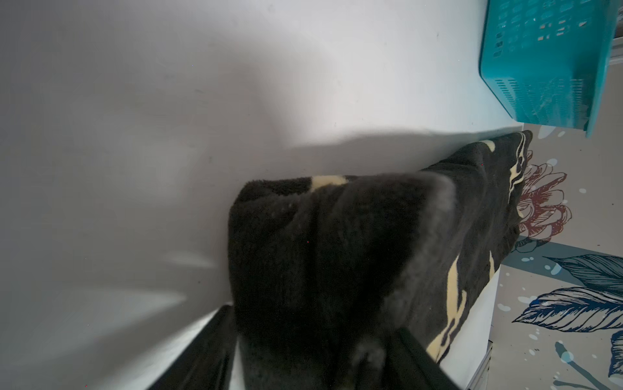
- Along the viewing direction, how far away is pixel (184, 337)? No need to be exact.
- The camera is separated from pixel (184, 337) by 9 cm.
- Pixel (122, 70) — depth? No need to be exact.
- The camera is separated from pixel (122, 70) by 7 cm.
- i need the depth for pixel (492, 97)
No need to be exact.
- Pixel (492, 97) is at a depth of 34 cm.
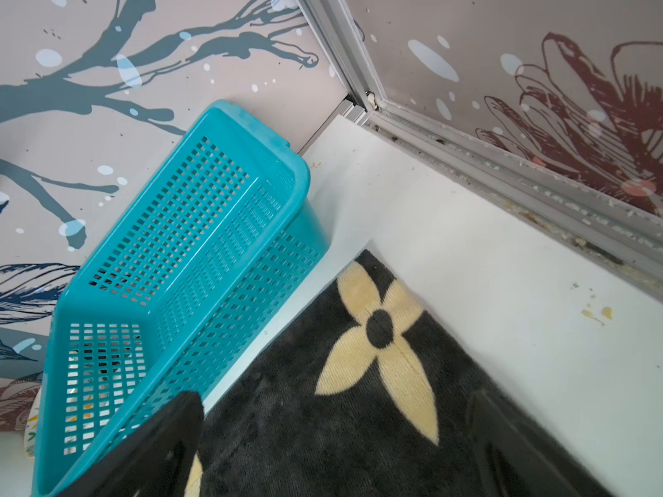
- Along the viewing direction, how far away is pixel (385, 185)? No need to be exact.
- The camera is separated from pixel (385, 185) by 31 cm.
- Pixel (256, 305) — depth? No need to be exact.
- The camera is separated from pixel (256, 305) by 27 cm.
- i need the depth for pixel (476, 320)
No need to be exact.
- Pixel (476, 320) is at a depth of 22 cm.
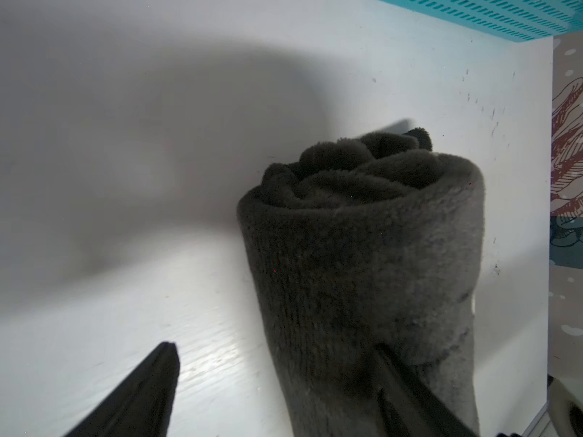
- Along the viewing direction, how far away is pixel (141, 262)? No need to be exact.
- The camera is separated from pixel (141, 262) by 12 cm.
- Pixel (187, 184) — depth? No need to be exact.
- The camera is separated from pixel (187, 184) by 13 cm.
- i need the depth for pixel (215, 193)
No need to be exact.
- Pixel (215, 193) is at a depth of 14 cm.
